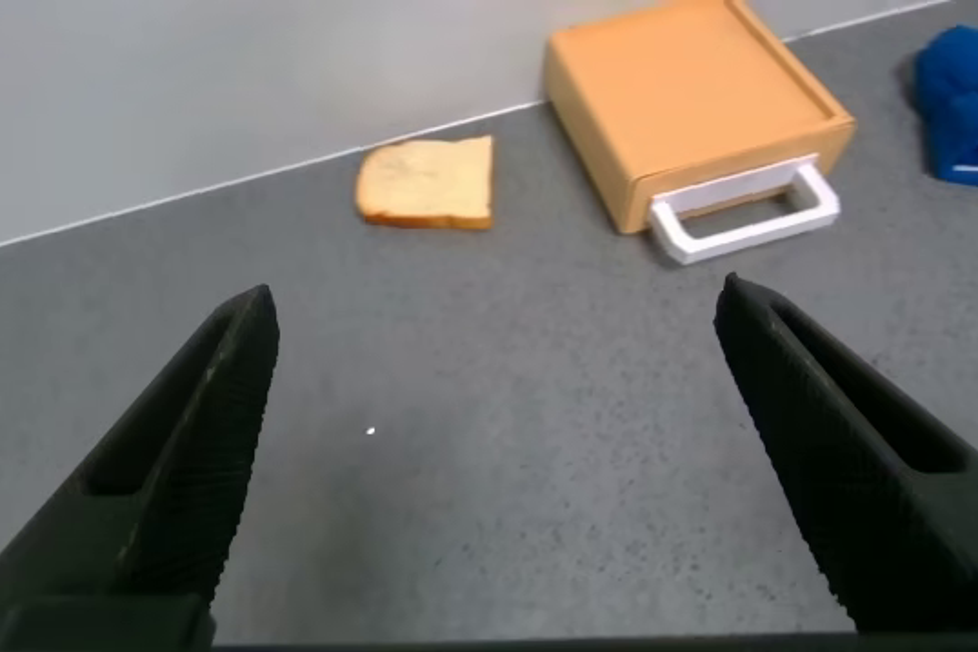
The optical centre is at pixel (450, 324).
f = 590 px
Give me the signed offset of the white handle from the camera along each of the axes x forward, y left, z up, in centimetres. -> (50.5, -29.9, 13.1)
Estimate the camera-relative 3D coordinates of the pale bread slice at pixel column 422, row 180. Units: centimetres. Axes: x forward, y left, z up. -> (57.5, 2.7, 14.1)
